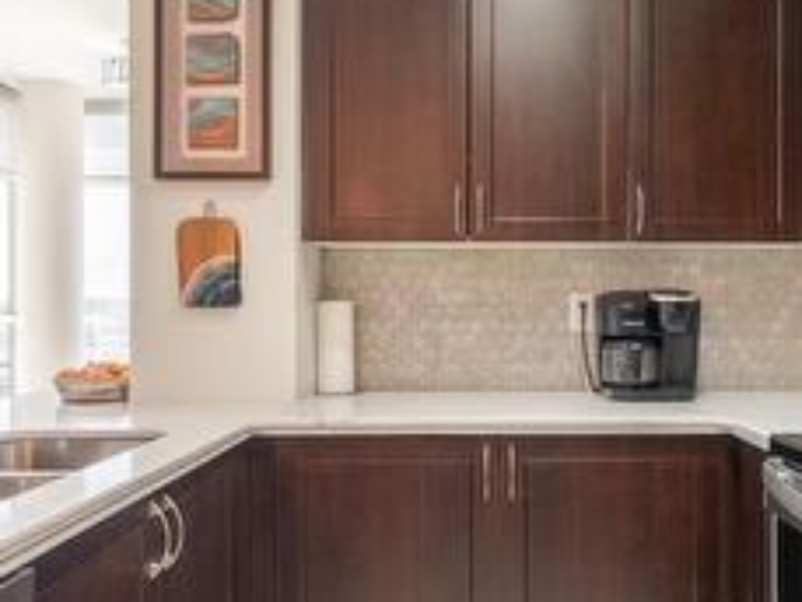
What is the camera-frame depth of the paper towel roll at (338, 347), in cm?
283.4
